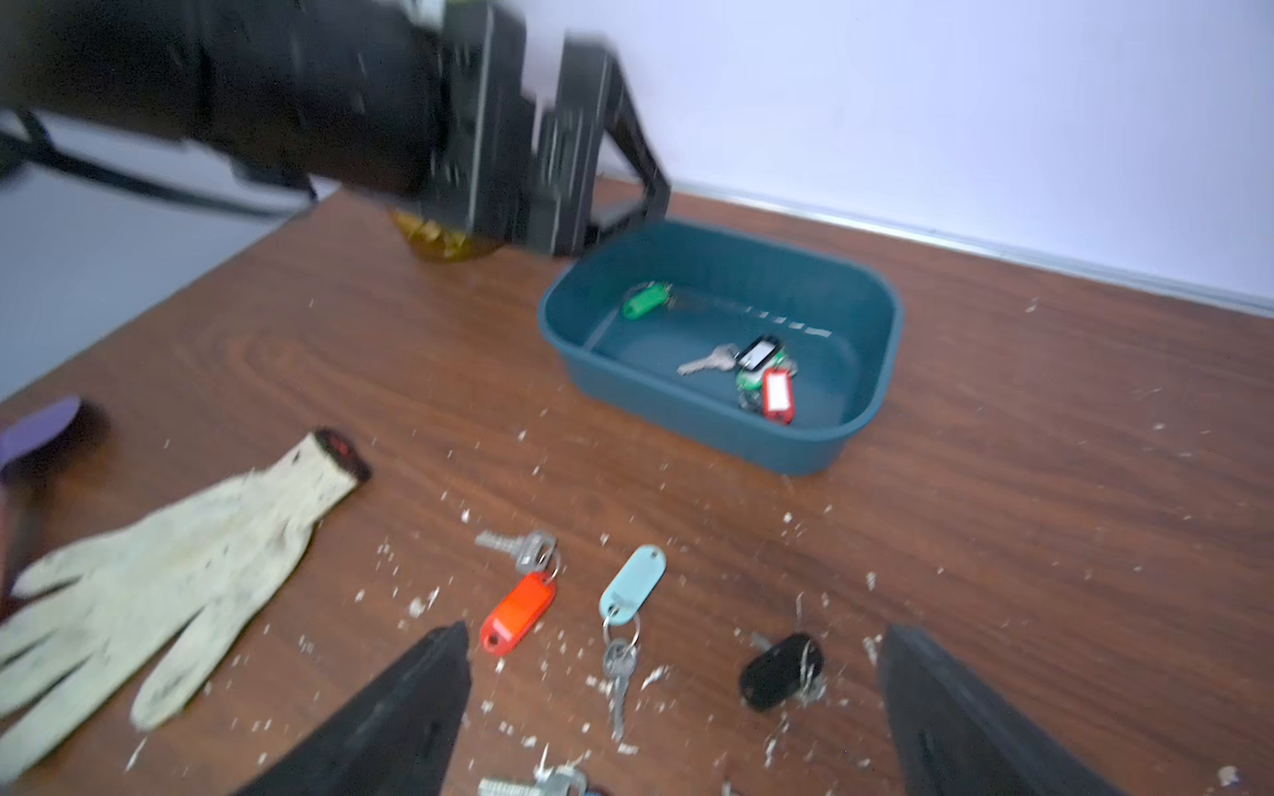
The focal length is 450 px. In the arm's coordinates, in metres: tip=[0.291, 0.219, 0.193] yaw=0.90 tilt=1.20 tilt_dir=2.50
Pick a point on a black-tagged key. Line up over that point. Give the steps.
Black-tagged key: pixel (772, 678)
Going straight down, the gripper lands at: (679, 758)
Gap right in the picture ~ 0.051 m
Gap up in the picture ~ 0.032 m
Picture right, in the arm's axes = (cos(yaw), sin(yaw)) = (cos(0.90), sin(0.90)) = (0.622, 0.783)
Picture up, in the arm's axes = (-sin(yaw), cos(yaw)) = (-0.783, 0.622)
Move = gap right * picture right + gap up * picture up = 0.051 * (0.622, 0.783) + 0.032 * (-0.783, 0.622) = (0.007, 0.060) m
Target = tip + move = (0.291, 0.219) + (0.007, 0.060) = (0.298, 0.279) m
Length of the move = sqrt(0.007**2 + 0.060**2) = 0.060 m
Already lined up (within 0.02 m)? 0.060 >= 0.02, so no
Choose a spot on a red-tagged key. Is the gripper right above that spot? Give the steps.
Red-tagged key: pixel (528, 601)
Going straight down, the gripper lands at: (679, 758)
Gap right in the picture ~ -0.089 m
Gap up in the picture ~ 0.071 m
Picture right, in the arm's axes = (cos(yaw), sin(yaw)) = (cos(0.90), sin(0.90)) = (0.622, 0.783)
Picture up, in the arm's axes = (-sin(yaw), cos(yaw)) = (-0.783, 0.622)
Move = gap right * picture right + gap up * picture up = -0.089 * (0.622, 0.783) + 0.071 * (-0.783, 0.622) = (-0.111, -0.026) m
Target = tip + move = (0.291, 0.219) + (-0.111, -0.026) = (0.180, 0.193) m
Length of the move = sqrt((-0.111)**2 + (-0.026)**2) = 0.114 m
Lined up (within 0.02 m)? 0.114 >= 0.02, so no
